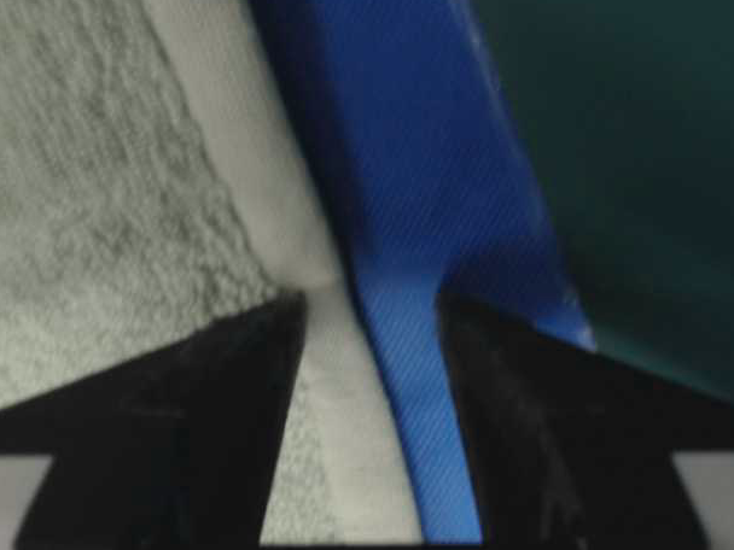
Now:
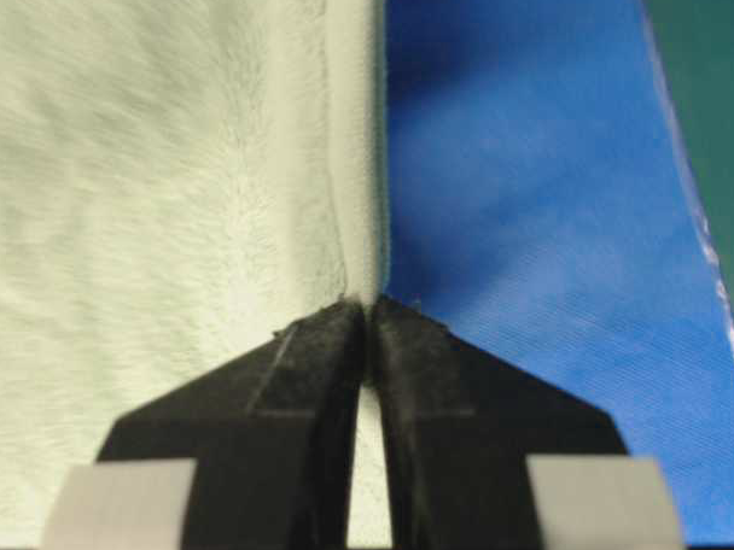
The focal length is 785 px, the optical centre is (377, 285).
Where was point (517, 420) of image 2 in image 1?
on the gripper
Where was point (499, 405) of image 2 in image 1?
on the gripper
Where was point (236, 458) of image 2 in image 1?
on the gripper
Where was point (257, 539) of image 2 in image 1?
on the gripper
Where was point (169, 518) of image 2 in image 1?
on the gripper
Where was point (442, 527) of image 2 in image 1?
on the gripper
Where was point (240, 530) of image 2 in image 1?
on the gripper
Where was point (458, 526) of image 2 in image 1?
on the gripper
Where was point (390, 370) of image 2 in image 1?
on the gripper
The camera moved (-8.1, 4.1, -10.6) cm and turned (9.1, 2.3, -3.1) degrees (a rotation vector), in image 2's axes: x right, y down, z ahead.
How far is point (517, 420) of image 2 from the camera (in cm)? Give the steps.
Match in image 1: it moves with the camera, so can't triangulate
Depth by eye ~ 8.7 cm
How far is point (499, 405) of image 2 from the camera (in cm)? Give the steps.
Match in image 1: it moves with the camera, so can't triangulate
Depth by eye ~ 9.1 cm
